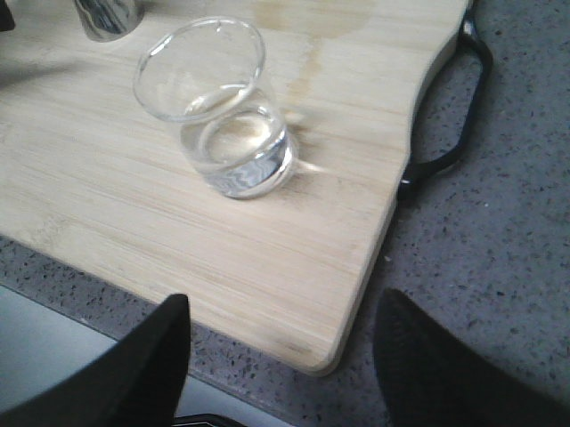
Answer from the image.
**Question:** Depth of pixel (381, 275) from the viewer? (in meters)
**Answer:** 0.184 meters

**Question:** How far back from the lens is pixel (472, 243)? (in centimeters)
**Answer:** 18.3 centimeters

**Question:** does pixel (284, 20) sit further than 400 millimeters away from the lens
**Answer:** no

